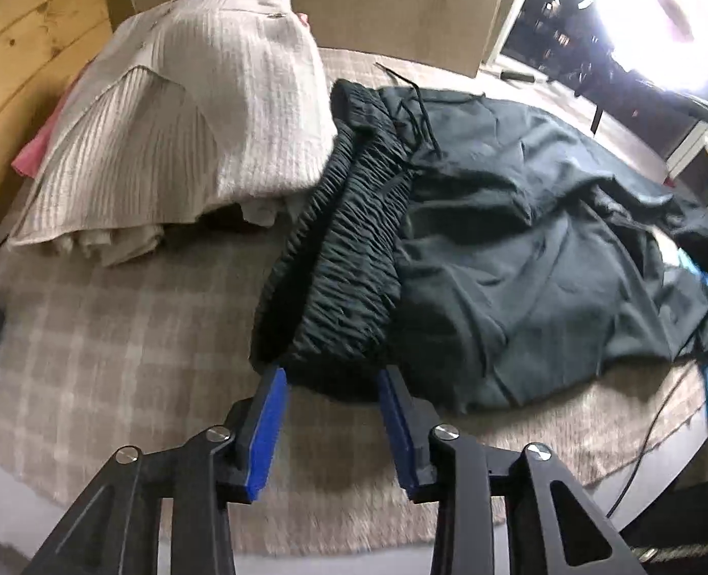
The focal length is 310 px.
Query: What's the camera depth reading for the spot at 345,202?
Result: 0.15 m
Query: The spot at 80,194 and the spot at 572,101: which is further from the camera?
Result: the spot at 572,101
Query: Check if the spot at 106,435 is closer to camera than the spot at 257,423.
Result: no
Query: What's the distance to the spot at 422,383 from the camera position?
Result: 0.13 m
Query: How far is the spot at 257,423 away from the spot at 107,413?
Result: 0.12 m
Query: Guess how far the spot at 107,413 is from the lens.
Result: 0.12 m
